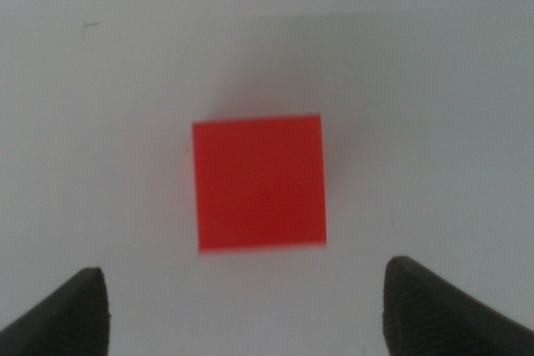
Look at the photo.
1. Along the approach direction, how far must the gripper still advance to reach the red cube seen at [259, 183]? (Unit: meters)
0.058 meters.
